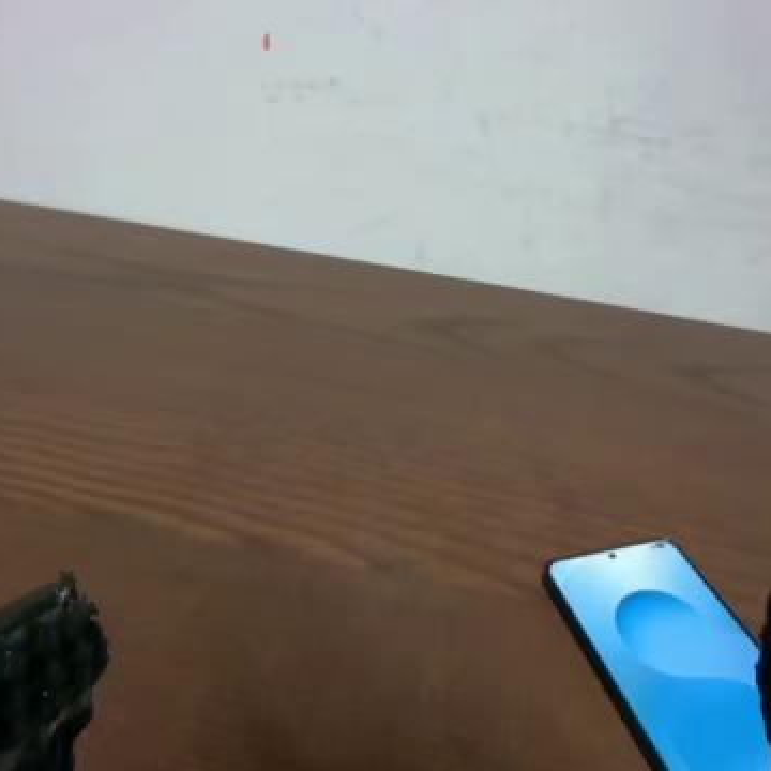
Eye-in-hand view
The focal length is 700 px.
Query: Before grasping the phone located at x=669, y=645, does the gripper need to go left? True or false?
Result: False
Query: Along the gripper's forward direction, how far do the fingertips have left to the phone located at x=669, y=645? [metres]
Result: 0.149 metres
